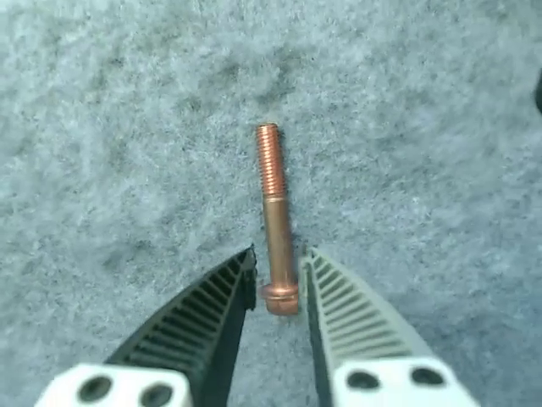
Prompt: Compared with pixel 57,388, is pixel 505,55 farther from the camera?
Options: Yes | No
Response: Yes

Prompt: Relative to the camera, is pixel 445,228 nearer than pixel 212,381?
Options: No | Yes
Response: No

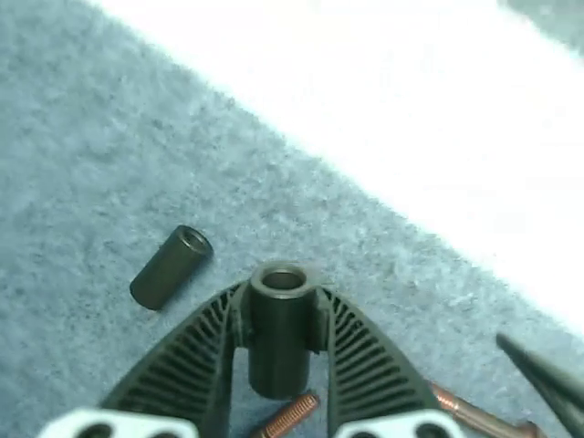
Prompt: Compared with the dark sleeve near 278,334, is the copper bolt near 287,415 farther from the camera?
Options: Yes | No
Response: Yes

